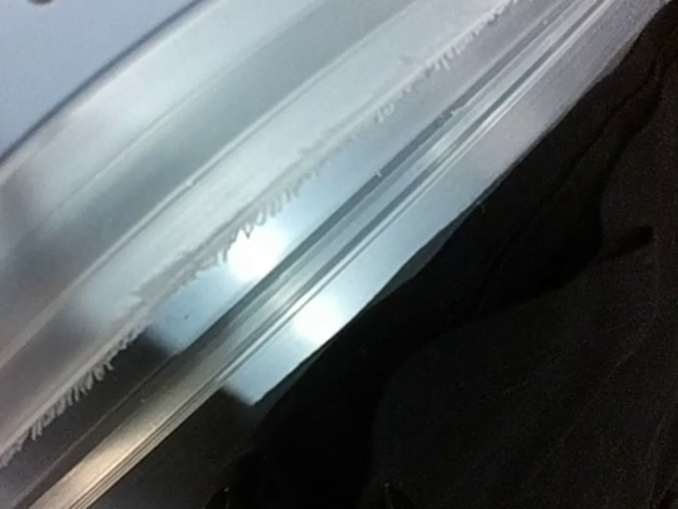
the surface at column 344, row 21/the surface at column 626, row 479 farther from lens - The surface at column 626, row 479.
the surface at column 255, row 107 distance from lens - 7.0 cm.
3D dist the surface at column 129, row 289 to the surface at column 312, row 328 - 3.4 cm.
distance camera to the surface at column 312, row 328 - 8.9 cm.
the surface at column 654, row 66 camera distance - 12.7 cm.
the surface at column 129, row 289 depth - 6.8 cm.
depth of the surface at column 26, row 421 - 6.4 cm.
